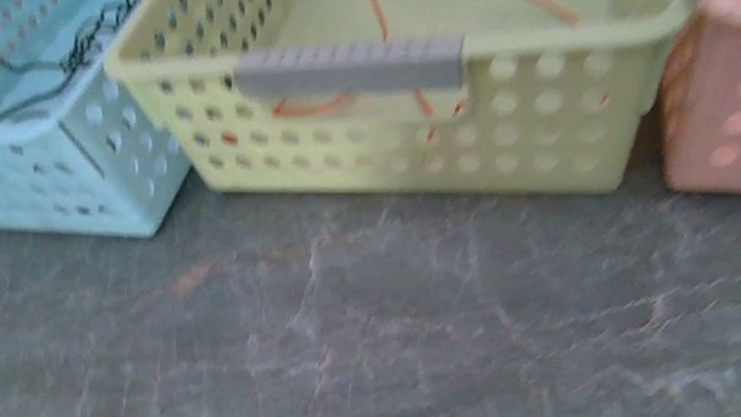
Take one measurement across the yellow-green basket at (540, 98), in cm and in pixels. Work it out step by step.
True size ≈ 19.9 cm
Edge pixels: (107, 61), (664, 61)
Size in the image = 664 − 107 = 557 px
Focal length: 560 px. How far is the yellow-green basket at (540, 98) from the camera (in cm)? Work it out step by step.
Depth = focal length × true size / size in the image = 560 × 19.9 / 557 = 20.0 cm
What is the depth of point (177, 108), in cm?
23.5
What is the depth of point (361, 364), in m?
0.21
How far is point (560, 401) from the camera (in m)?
0.19
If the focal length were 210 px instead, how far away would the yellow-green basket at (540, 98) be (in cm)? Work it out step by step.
Depth = focal length × true size / size in the image = 210 × 19.9 / 557 = 7.5 cm
